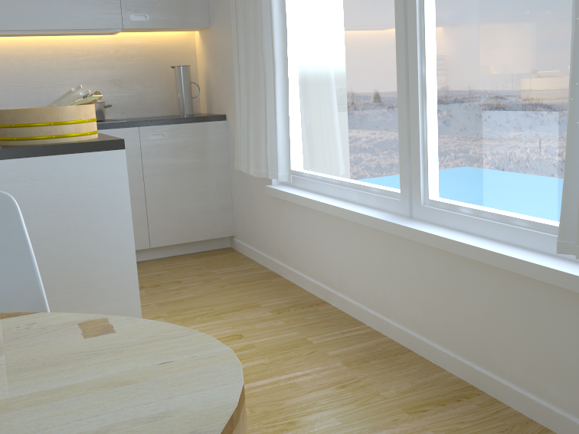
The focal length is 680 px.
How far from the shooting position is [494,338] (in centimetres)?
235

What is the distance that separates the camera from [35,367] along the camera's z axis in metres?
1.01

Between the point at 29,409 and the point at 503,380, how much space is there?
6.01ft

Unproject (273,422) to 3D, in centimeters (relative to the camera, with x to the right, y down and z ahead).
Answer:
(-6, 69, 231)

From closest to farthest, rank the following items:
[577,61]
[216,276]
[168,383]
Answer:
[168,383]
[577,61]
[216,276]

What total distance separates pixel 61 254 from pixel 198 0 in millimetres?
2639

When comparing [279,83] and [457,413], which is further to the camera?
[279,83]

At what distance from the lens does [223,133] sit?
465 centimetres

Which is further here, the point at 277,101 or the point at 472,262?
the point at 277,101

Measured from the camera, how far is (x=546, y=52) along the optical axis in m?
2.08

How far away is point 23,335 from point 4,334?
0.04 meters

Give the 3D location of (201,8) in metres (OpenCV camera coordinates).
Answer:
(-0.60, -1.44, 4.66)

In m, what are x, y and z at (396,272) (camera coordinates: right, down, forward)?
(0.46, 0.24, 2.88)

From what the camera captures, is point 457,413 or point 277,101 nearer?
point 457,413

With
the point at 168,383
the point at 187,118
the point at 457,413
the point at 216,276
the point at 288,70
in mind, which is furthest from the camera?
the point at 187,118

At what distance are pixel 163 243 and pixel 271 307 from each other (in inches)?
53.6

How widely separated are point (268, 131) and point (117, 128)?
1.20 meters

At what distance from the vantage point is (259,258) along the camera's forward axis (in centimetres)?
438

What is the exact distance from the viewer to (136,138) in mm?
4420

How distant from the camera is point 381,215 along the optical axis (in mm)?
2920

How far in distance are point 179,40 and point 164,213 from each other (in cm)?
137

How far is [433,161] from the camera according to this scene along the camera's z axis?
2.69m

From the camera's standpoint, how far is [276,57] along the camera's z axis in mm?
3560
